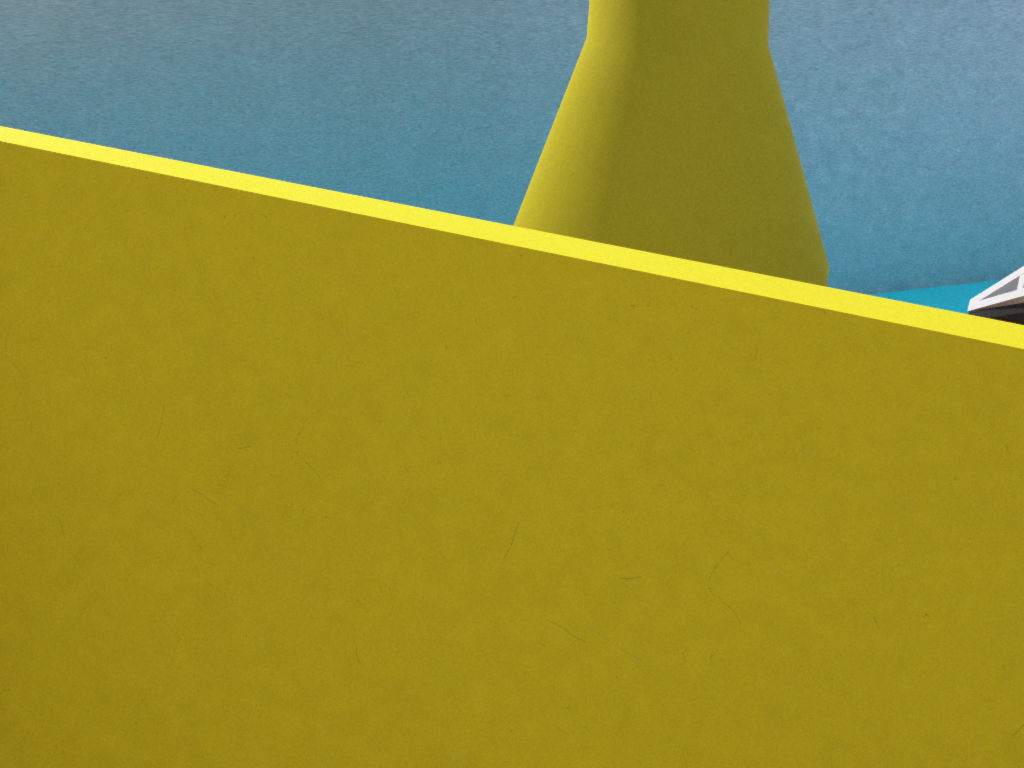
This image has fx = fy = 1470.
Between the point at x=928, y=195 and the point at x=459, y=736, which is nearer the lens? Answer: the point at x=459, y=736
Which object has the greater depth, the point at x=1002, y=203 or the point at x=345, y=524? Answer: the point at x=1002, y=203
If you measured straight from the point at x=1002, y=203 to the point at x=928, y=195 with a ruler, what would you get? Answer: 7.7 inches
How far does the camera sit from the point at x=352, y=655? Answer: 7.3 inches
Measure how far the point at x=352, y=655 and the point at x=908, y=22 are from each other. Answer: 112.7 inches
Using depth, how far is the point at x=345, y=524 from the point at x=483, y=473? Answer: 1.0 inches
